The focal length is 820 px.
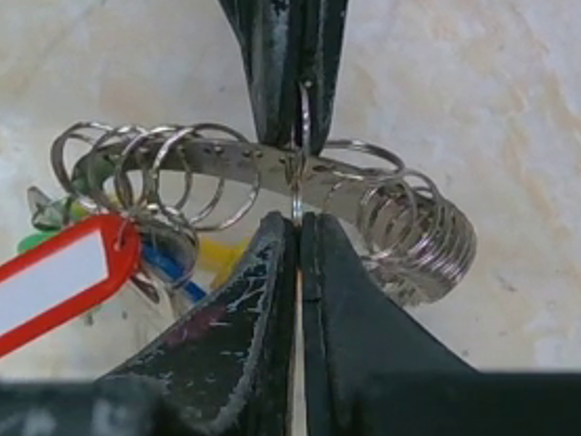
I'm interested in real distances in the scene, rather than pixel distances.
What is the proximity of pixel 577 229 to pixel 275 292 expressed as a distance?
26.1 centimetres

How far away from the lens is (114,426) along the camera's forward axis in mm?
34

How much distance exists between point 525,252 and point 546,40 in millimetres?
110

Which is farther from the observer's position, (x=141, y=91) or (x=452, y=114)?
(x=452, y=114)

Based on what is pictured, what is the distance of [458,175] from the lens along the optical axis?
33.4cm

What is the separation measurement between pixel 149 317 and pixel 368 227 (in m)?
0.120

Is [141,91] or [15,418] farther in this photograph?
[141,91]

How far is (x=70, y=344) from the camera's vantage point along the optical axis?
27.3cm

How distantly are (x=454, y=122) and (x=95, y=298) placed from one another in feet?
0.707

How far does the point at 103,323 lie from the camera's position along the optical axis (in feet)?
0.913

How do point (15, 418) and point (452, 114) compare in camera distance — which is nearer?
point (15, 418)

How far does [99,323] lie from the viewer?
27.8 cm

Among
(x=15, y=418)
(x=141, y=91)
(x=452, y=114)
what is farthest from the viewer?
(x=452, y=114)

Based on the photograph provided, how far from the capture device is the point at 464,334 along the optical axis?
30.8 cm

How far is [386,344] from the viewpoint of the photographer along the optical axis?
0.090m

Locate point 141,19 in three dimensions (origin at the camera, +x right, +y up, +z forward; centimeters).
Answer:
(-6.0, 8.0, 32.6)

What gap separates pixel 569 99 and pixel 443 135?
2.76 inches

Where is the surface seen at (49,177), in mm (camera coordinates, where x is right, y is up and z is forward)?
(-85, 15, 293)

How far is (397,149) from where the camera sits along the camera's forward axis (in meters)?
0.331

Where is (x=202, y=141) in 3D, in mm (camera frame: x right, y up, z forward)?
(-18, 16, 168)

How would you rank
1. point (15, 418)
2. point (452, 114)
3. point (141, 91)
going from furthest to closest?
point (452, 114) > point (141, 91) > point (15, 418)

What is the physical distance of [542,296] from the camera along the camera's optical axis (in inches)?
12.66

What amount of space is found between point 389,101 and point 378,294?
24.4 centimetres
